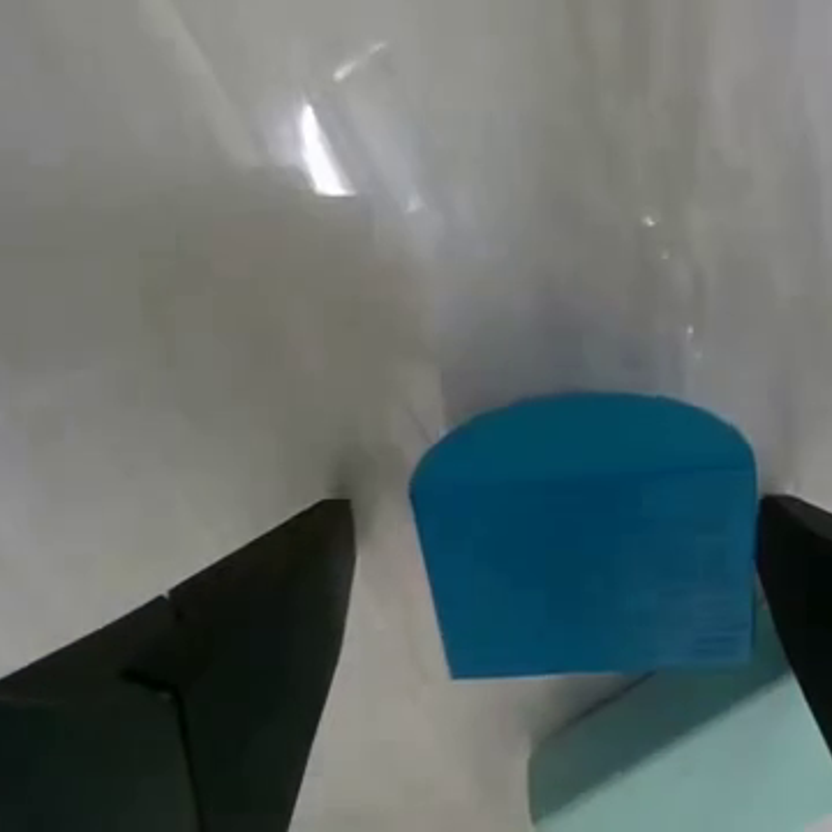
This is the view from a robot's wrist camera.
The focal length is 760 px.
[request] Pulling the light teal block at column 706, row 752 to centre it in the picture: is the trailing edge its left or right side?
[reply] right
[request] Which side of the image centre has room free of the light teal block at column 706, row 752, left or right?
[reply] left
[request] To slide the dark blue block at column 583, row 532 away from the centre of the photo, which side of it should you push on, right or left?
[reply] left
